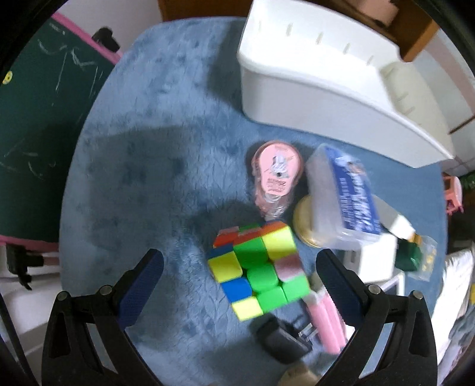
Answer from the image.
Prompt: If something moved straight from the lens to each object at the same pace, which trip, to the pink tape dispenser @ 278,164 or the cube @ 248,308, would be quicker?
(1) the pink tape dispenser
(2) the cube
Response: 2

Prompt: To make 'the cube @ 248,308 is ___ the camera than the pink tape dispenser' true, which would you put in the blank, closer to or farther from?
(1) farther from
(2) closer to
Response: 2

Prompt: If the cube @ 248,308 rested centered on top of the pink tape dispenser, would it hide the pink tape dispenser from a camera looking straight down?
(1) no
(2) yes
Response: 1

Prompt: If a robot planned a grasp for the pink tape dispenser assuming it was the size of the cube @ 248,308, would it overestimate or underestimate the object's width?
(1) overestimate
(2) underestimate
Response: 2

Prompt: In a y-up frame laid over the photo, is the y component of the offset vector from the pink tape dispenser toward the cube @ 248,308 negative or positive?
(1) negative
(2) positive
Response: 1

